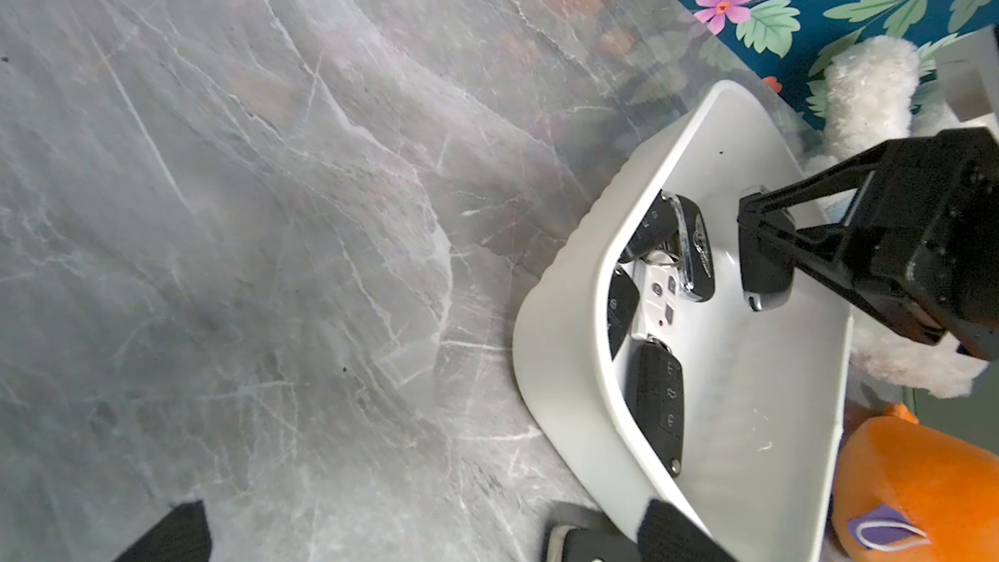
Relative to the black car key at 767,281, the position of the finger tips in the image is lower.
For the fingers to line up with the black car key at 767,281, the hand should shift 18.6 centimeters to the right.
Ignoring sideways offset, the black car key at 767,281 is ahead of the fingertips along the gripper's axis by 15.7 centimeters.
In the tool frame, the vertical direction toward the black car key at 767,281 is down.
